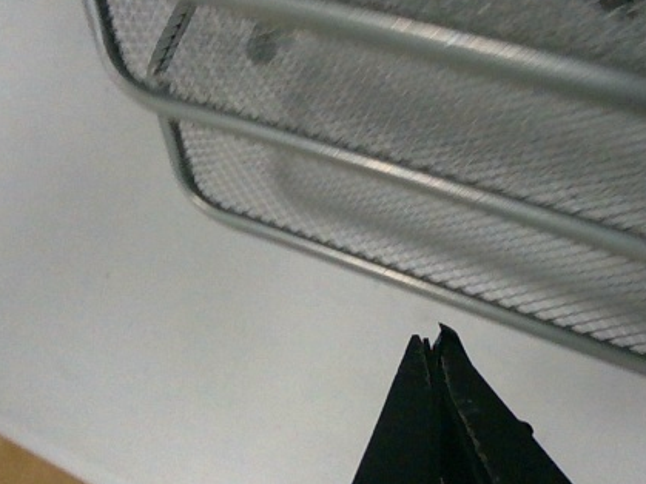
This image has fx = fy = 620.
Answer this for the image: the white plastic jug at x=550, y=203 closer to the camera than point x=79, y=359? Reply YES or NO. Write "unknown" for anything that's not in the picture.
unknown
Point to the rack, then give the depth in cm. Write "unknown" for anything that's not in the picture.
x=400, y=26, 10.6 centimetres
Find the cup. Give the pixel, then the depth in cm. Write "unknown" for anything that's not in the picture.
unknown
